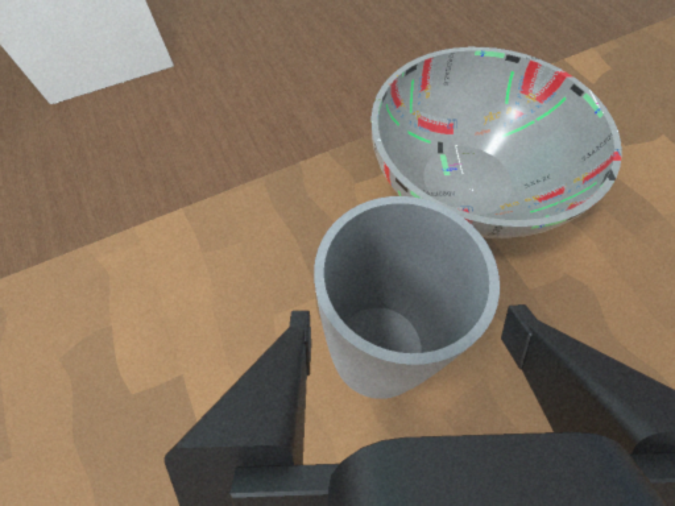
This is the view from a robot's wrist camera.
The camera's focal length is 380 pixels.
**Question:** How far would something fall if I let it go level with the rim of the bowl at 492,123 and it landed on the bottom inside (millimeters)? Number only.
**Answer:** 63

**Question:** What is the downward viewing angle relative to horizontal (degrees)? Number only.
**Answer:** 62

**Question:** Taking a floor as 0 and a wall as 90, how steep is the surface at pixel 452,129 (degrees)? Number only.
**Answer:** 37

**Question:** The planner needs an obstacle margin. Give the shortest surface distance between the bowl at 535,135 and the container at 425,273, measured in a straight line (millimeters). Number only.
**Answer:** 45

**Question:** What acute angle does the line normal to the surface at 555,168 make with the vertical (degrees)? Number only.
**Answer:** 47

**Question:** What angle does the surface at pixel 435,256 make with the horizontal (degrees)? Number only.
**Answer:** 89

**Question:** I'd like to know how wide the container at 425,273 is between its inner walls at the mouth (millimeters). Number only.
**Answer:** 66

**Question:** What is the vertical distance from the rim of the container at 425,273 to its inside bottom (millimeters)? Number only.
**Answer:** 126

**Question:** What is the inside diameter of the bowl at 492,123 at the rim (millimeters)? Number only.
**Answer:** 166

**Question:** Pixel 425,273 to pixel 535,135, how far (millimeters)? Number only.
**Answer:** 199

